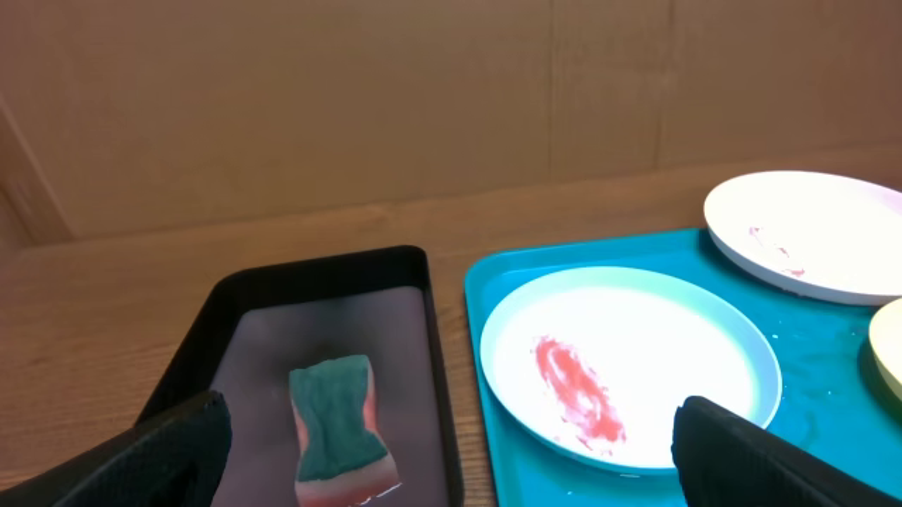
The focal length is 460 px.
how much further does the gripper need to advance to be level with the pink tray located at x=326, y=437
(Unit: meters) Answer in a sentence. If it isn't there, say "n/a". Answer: n/a
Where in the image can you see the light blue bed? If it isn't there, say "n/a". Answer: n/a
